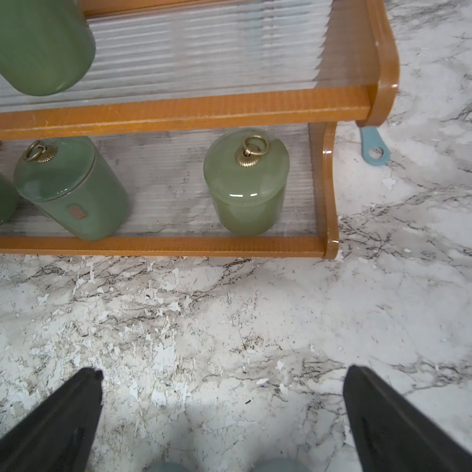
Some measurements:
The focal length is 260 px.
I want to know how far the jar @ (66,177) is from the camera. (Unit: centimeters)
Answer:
about 23.7cm
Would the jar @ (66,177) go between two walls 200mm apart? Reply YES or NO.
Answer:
YES
